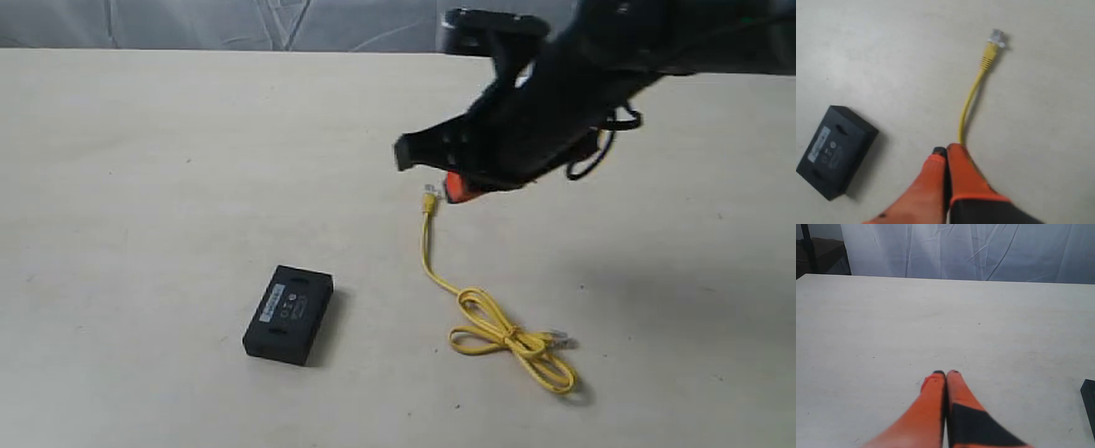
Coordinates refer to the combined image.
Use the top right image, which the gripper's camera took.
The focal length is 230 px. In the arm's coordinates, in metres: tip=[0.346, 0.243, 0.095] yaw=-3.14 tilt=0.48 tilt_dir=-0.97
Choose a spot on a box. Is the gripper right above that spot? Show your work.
Box: at (834, 150)
Spot straight below the gripper: (976, 140)
Offset right in the image ≈ -0.143 m
Offset up in the image ≈ -0.015 m
Image right, in the arm's axes = (cos(yaw), sin(yaw)) = (cos(-3.14), sin(-3.14)) = (-1.000, -0.002)
Image up, in the arm's axes = (-sin(yaw), cos(yaw)) = (0.002, -1.000)
Move = offset right × image right + offset up × image up = -0.143 × (-1.000, -0.002) + (-0.015) × (0.002, -1.000) = (0.143, 0.015) m
New position = tip + move = (0.346, 0.243) + (0.143, 0.015) = (0.489, 0.258) m
Distance to move = √(0.143² + 0.015²) = 0.144 m
Lined up (within 0.02 m)? 0.144 ≥ 0.02, so no
